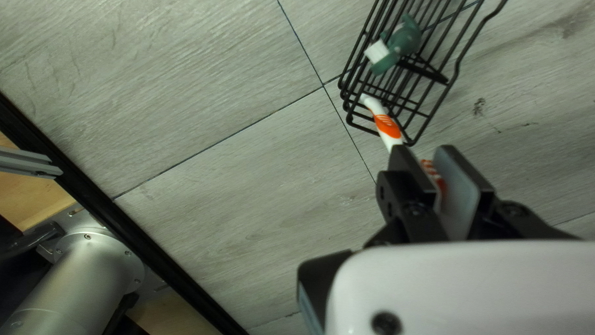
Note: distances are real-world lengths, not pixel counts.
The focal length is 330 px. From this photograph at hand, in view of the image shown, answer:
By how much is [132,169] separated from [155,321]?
0.299m

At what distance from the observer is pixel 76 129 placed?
14.95 inches

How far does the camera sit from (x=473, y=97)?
346 mm

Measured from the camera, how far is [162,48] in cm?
33.0

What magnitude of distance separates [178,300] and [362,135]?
1.278 feet

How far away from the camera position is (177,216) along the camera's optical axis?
0.439 m

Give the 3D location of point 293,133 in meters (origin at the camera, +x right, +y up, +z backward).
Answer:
(0.000, 0.035, -0.373)

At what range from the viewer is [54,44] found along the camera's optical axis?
332 mm

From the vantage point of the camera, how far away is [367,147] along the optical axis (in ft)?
1.244

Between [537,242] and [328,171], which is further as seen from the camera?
[328,171]

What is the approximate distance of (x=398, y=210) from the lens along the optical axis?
12.1cm

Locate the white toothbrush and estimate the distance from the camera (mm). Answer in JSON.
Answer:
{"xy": [389, 127], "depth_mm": 208}

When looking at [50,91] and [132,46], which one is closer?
[132,46]

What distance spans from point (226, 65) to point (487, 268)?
30.9cm

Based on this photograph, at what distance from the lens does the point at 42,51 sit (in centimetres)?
33.6

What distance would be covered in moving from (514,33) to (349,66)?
15.6cm

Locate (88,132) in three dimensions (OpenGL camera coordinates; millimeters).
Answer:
(-233, 37, -381)

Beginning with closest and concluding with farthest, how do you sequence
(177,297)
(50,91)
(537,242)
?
(537,242)
(50,91)
(177,297)
